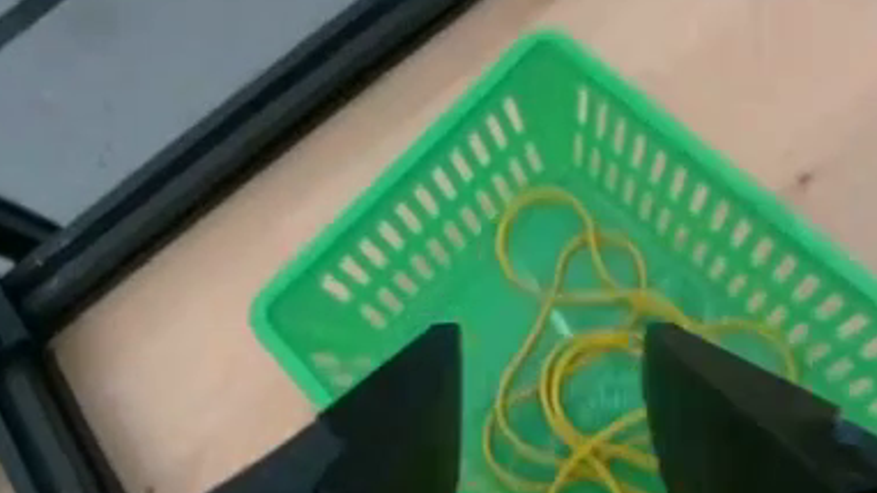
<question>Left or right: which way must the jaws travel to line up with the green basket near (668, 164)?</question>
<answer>It's right for the green basket near (668, 164).</answer>
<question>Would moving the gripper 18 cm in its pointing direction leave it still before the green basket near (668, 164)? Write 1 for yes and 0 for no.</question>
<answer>0</answer>
